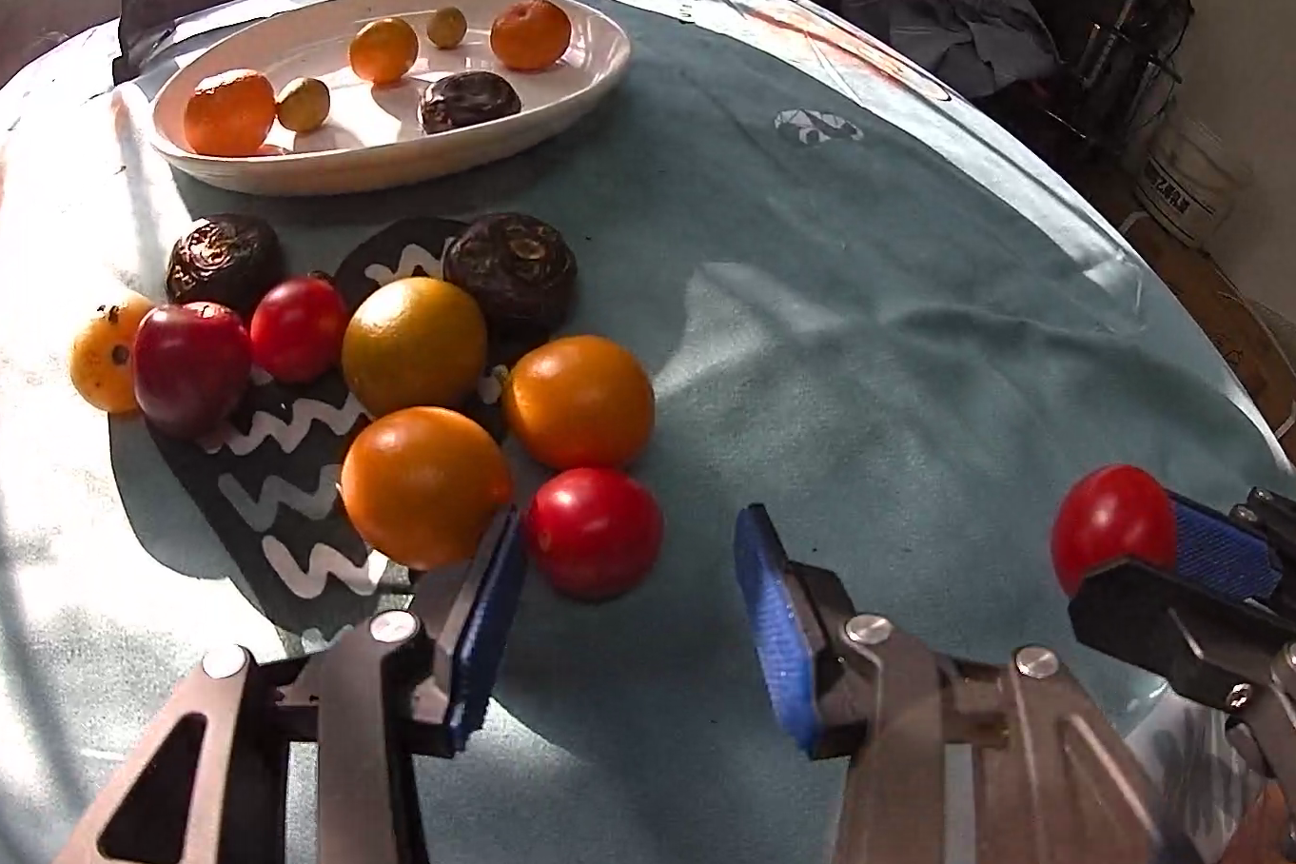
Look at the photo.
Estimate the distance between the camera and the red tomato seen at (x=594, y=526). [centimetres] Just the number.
11.7
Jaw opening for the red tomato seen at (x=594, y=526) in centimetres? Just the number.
2.9
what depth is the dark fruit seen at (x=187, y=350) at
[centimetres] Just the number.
12.5
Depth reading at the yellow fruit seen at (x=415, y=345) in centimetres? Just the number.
13.8
